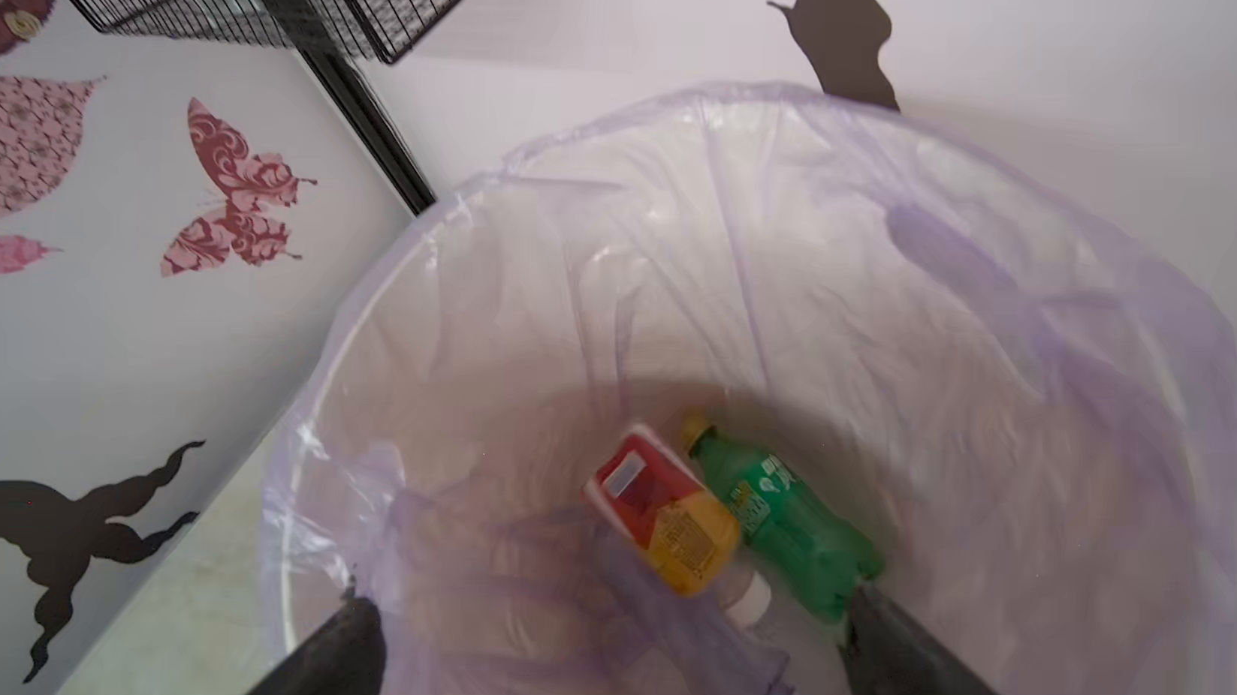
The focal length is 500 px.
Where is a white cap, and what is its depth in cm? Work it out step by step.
Location: (750, 606)
Opposite edges: (735, 625), (765, 579)
Size in the image = √((765 − 735)² + (625 − 579)²) = 55 px
True size ≈ 3.7 cm
Distance from the camera = focal length × true size ÷ size in the image = 500 × 3.7 ÷ 55 = 33.6 cm
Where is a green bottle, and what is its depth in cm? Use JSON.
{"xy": [801, 537], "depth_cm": 33.0}
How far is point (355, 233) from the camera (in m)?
0.698
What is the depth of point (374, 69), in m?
0.601
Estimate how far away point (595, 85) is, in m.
0.469
